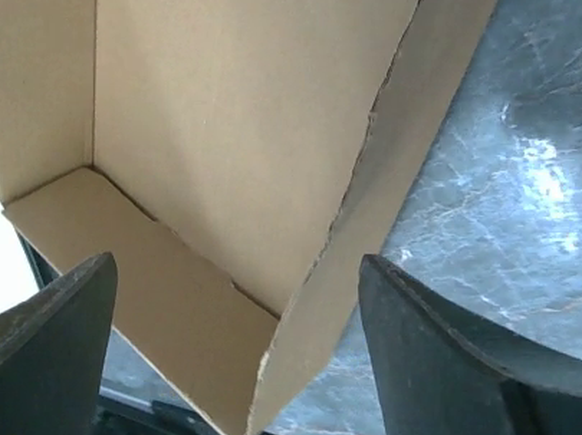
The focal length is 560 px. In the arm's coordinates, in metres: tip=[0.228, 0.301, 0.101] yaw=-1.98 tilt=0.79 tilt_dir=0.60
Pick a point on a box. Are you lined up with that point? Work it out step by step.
Box: at (187, 50)
Going straight down, the gripper lands at: (387, 164)
Gap right in the picture ~ -0.098 m
Gap up in the picture ~ 0.027 m
Picture right, in the arm's axes = (cos(yaw), sin(yaw)) = (cos(-1.98), sin(-1.98)) = (-0.398, -0.917)
Picture up, in the arm's axes = (-sin(yaw), cos(yaw)) = (0.917, -0.398)
Move = gap right * picture right + gap up * picture up = -0.098 * (-0.398, -0.917) + 0.027 * (0.917, -0.398) = (0.064, 0.079) m
Target = tip + move = (0.228, 0.301) + (0.064, 0.079) = (0.292, 0.380) m
Distance to move = sqrt(0.064**2 + 0.079**2) = 0.102 m
Lined up (within 0.02 m)? 0.102 >= 0.02, so no
